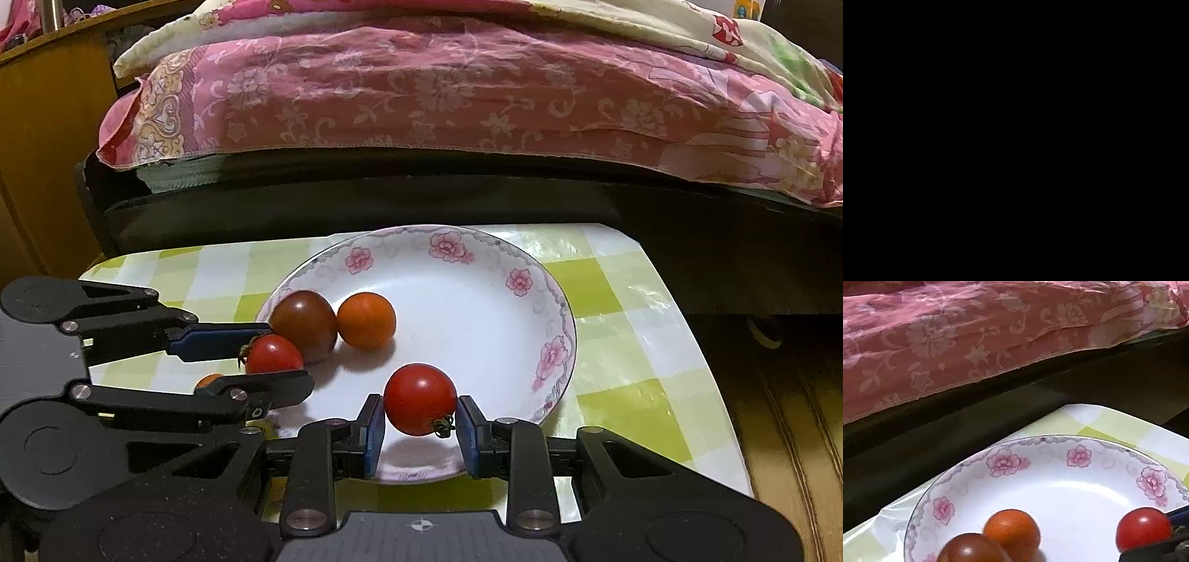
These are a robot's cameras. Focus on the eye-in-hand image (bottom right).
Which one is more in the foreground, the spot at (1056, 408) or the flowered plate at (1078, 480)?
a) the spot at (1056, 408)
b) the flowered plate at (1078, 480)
b
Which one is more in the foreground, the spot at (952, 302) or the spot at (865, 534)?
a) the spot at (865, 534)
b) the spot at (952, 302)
a
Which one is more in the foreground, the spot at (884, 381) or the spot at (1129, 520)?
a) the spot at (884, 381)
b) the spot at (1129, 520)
b
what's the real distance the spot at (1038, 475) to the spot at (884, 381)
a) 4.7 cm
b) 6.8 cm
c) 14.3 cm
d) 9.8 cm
c
